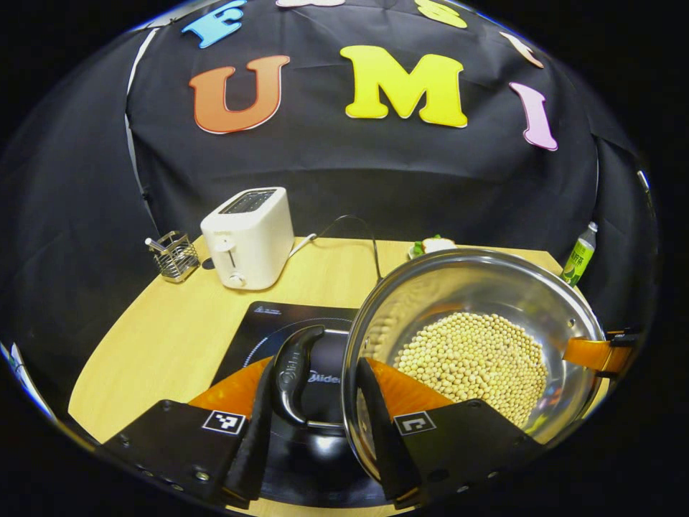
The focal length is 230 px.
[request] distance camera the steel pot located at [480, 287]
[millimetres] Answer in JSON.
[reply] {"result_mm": 208}
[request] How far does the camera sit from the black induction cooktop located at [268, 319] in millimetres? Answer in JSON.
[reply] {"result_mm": 285}
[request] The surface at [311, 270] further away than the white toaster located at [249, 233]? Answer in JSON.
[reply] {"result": true}
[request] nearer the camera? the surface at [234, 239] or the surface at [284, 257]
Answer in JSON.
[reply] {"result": "surface at [234, 239]"}
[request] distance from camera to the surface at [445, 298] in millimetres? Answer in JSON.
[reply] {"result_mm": 210}
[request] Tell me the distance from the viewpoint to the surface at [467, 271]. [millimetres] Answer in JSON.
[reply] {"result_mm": 201}
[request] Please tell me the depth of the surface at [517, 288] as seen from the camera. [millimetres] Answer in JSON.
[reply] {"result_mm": 196}
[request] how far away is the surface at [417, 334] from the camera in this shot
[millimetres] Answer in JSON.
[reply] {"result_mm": 197}
